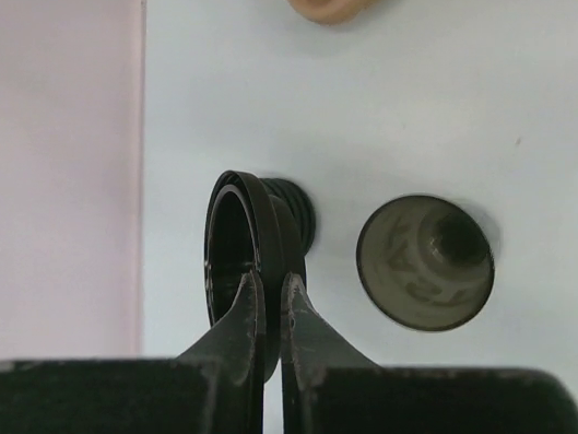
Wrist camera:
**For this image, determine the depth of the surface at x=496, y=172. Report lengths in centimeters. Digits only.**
32.2

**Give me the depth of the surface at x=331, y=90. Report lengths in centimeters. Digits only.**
39.7

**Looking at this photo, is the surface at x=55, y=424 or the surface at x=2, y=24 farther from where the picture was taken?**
surface at x=2, y=24

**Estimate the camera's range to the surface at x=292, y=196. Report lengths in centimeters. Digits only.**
39.8

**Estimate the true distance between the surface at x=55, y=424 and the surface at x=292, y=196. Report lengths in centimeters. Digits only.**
37.0

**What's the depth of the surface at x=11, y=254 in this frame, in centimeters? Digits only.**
49.8

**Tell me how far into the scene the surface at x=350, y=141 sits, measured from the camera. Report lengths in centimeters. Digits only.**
39.1

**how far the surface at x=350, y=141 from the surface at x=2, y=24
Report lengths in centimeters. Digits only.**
39.0

